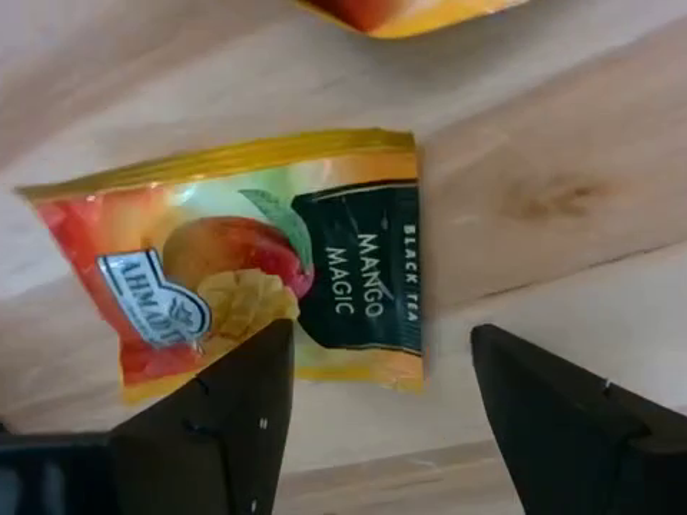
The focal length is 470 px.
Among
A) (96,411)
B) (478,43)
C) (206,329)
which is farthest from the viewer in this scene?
(96,411)

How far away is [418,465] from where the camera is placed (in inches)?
5.11

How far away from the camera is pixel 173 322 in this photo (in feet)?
0.355

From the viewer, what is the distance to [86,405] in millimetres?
143

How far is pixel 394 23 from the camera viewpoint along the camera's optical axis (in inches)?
2.73

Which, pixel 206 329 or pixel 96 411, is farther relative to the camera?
pixel 96 411

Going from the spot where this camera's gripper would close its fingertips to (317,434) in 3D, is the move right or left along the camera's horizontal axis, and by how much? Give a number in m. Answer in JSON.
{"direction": "left", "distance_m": 0.019}

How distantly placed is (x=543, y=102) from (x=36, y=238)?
0.111 meters

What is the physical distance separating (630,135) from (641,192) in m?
0.011

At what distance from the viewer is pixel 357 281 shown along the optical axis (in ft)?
0.314

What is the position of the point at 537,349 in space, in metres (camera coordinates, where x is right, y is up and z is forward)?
(0.037, -0.018, 0.088)

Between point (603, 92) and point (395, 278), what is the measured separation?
48 millimetres

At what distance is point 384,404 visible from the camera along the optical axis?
0.119 metres

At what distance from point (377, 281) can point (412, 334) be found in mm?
16

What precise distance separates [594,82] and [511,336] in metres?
0.051

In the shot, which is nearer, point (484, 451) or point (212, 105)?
point (212, 105)

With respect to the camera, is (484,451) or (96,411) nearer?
(484,451)

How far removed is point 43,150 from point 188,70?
0.128 ft

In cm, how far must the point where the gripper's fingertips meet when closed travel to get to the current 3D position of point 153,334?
5.7

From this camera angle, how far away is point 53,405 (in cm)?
14.6

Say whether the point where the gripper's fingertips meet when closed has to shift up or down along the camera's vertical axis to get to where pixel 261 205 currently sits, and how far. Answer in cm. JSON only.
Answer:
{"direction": "up", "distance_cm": 3.0}

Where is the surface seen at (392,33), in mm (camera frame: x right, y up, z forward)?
(7, 34, 70)

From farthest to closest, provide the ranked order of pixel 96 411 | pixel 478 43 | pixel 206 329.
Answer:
pixel 96 411, pixel 206 329, pixel 478 43

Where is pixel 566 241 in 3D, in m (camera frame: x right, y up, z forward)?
(0.041, 0.003, 0.086)

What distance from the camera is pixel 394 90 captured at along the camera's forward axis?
77 millimetres

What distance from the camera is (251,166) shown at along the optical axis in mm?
87

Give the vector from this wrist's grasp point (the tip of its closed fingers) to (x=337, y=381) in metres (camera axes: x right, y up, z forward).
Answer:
(-0.013, -0.010, 0.003)
